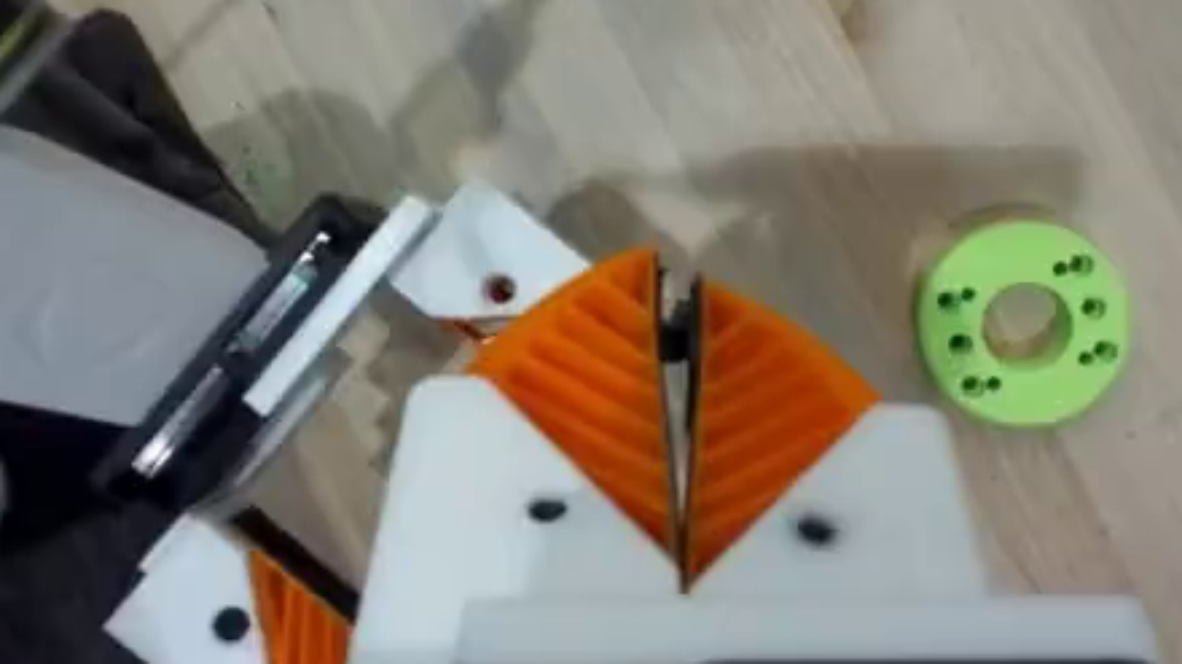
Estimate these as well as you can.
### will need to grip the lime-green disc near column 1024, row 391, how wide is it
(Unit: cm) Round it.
about 9 centimeters

